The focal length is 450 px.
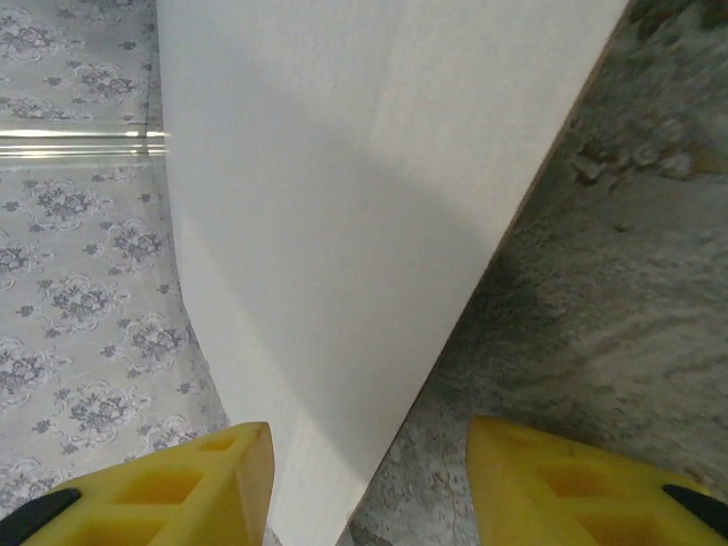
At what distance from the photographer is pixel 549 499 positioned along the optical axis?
2.38 inches

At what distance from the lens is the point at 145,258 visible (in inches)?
20.18

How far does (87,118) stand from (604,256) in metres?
0.57

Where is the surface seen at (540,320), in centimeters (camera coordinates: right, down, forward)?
(3.4, 0.9, 8.6)

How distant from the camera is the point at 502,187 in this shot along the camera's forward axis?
0.179 feet

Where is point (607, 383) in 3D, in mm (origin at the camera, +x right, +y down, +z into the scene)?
(42, 19, 76)

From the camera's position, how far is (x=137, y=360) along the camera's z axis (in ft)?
1.56

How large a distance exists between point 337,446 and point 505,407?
0.04 metres

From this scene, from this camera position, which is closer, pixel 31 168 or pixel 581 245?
pixel 581 245

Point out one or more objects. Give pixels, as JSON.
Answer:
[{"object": "paper box", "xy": [364, 205]}]

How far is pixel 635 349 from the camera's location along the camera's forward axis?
0.234 feet

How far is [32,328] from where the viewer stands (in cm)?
44.3

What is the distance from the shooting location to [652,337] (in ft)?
0.23

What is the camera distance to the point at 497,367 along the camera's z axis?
3.84 inches

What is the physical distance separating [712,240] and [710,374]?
1.9 cm

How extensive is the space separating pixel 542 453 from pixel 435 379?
0.148 ft

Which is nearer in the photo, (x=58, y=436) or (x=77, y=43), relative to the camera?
(x=77, y=43)

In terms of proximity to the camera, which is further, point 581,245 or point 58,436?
point 58,436
